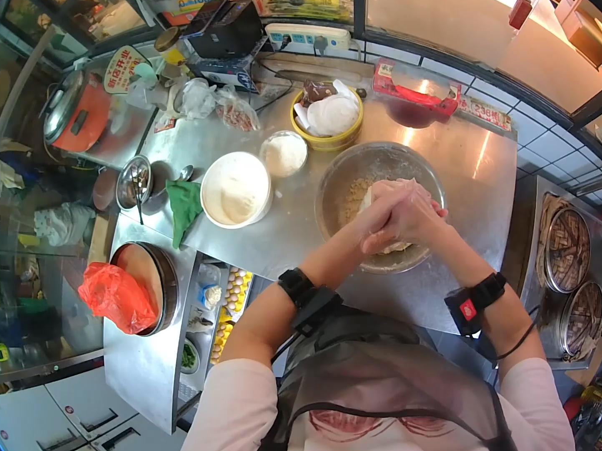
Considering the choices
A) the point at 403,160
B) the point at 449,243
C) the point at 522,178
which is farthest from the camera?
the point at 522,178

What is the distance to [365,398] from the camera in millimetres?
170

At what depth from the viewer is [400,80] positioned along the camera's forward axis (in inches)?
20.84

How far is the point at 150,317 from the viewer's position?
635 mm

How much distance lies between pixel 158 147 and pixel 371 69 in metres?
0.706

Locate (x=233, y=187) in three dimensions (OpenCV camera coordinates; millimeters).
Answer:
(-175, -97, 639)

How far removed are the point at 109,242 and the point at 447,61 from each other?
4.026ft

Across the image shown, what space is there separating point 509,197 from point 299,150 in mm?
566

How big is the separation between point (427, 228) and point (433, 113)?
43.3cm

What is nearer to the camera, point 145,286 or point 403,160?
point 403,160

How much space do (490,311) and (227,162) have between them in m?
0.611

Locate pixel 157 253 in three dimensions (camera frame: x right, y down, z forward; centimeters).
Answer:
(-42.2, 8.2, 66.1)

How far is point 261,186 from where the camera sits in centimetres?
63.3

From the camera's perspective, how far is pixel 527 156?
0.596 m

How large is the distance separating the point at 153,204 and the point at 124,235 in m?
0.172

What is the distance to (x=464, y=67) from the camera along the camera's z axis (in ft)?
1.436

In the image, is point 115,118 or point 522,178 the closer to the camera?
point 522,178

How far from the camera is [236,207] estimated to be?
25.26 inches

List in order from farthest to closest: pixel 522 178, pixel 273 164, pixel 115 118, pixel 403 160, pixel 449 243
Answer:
pixel 115 118
pixel 522 178
pixel 273 164
pixel 403 160
pixel 449 243

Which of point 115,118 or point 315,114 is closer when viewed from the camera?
point 315,114

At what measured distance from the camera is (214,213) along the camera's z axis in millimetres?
590

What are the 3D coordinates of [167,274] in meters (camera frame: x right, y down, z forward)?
(-0.381, 0.139, 0.649)

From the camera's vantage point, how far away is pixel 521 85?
1.245 feet
